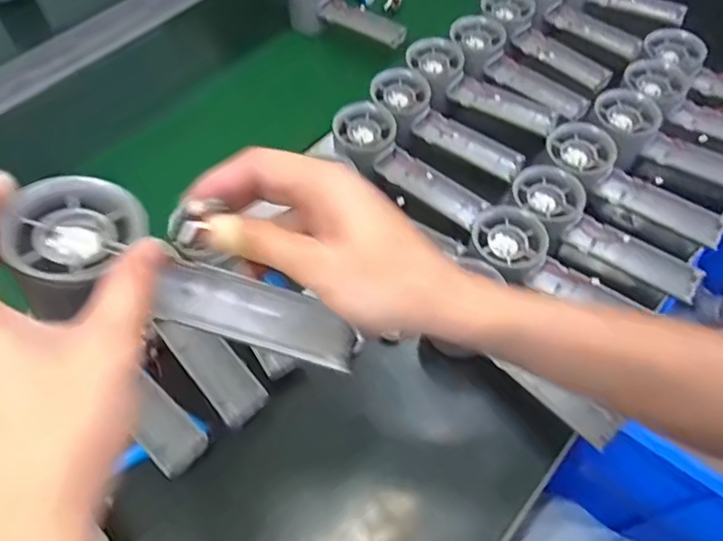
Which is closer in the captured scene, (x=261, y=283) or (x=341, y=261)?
(x=341, y=261)

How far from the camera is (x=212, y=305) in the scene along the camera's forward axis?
26.7cm

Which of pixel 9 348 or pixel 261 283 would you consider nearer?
pixel 9 348

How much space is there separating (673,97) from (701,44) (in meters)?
0.069

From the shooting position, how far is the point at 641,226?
48.4 centimetres

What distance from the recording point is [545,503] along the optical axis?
1.672 ft

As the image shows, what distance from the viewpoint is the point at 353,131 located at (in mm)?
495

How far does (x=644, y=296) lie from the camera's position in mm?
442

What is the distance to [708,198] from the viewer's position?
1.666 ft

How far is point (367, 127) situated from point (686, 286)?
295 mm

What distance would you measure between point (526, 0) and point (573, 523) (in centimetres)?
52.9

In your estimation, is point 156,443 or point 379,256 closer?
point 379,256

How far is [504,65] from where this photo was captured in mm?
570

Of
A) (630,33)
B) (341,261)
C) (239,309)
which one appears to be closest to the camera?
(341,261)

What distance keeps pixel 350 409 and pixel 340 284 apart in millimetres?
320

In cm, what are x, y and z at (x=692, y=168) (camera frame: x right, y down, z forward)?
(29.8, -9.2, 49.7)

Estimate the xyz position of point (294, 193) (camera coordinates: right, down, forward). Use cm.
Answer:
(-3.1, -3.6, 25.2)

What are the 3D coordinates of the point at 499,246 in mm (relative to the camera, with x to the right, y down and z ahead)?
(108, -19, 432)

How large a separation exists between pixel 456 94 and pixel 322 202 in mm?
347

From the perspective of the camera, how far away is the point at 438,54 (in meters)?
0.540

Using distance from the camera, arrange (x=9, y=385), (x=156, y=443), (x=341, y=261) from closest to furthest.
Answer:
(x=9, y=385) < (x=341, y=261) < (x=156, y=443)

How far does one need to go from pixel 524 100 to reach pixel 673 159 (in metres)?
0.145

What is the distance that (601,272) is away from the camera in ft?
1.481
